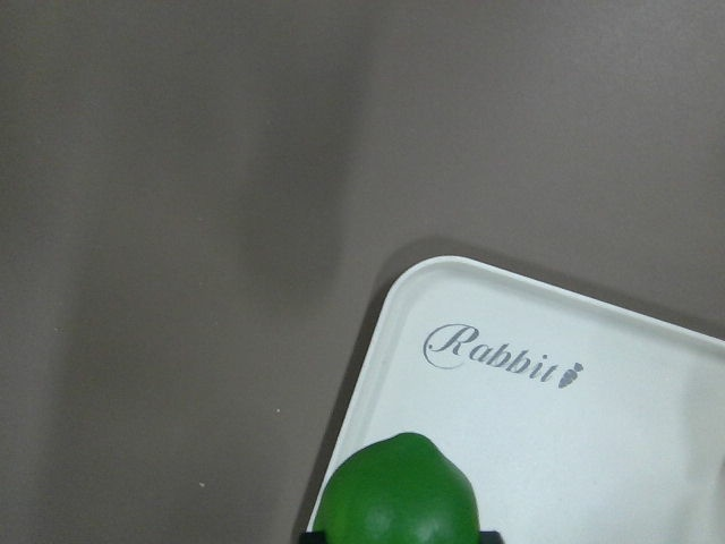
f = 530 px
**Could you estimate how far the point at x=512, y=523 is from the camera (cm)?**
Estimated at 30.5 centimetres.

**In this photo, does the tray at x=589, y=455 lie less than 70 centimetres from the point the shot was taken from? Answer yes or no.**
Yes

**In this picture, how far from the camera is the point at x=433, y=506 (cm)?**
Roughly 14.1 centimetres from the viewpoint.

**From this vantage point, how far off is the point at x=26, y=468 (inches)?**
Around 11.9 inches.

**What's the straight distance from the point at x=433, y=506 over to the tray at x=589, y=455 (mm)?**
Approximately 197 millimetres.

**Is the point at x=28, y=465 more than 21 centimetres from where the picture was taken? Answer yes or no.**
Yes

